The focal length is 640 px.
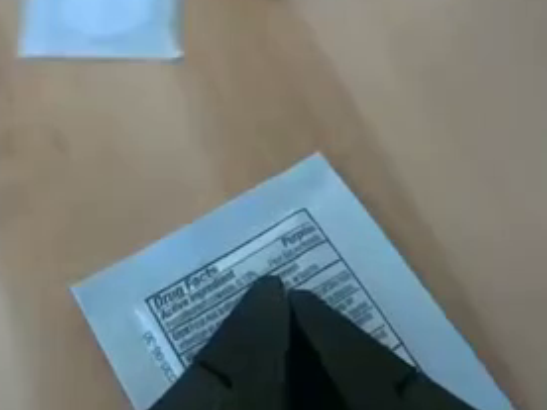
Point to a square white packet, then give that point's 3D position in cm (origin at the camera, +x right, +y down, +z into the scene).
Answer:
(244, 290), at (-0.5, 1.4, 10.7)

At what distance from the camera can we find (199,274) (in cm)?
10.7

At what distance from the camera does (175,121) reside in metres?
0.118

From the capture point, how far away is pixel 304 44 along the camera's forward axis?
0.416ft

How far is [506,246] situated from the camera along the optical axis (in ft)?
0.379

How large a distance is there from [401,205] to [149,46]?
2.22 inches

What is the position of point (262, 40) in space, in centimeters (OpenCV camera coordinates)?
(-0.2, -3.2, 12.6)

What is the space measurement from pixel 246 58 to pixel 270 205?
3.1 cm

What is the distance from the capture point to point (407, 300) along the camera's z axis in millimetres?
110

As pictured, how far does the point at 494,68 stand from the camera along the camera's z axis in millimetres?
129

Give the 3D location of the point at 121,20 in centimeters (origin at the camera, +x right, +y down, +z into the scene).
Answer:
(-3.0, -3.6, 12.5)

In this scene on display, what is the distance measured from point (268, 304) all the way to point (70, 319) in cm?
3.3

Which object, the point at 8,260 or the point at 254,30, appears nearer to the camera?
the point at 8,260

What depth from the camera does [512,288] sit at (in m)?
0.113

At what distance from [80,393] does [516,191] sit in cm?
8.4

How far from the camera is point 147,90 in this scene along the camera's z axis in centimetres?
12.0

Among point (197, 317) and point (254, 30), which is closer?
point (197, 317)
